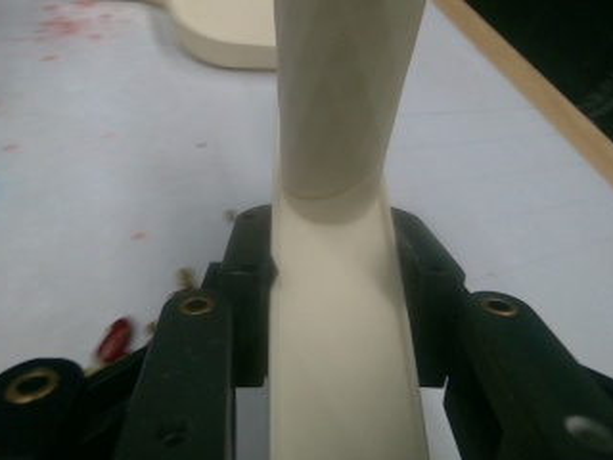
(1) Tell me how far into the scene pixel (359, 432) sits, measured from the camera. A rough figure will do.
Solution: 7 centimeters
(2) Of pixel (537, 56) and pixel (359, 138), which has the smaller depth?
Solution: Pixel (359, 138)
(3) Pixel (548, 253) from pixel (537, 56), distance? A rough figure will do.
Solution: 134 centimeters
(4) If I'm looking through this camera, how far away is pixel (531, 87)? A rough figure will do.
Solution: 38 centimeters
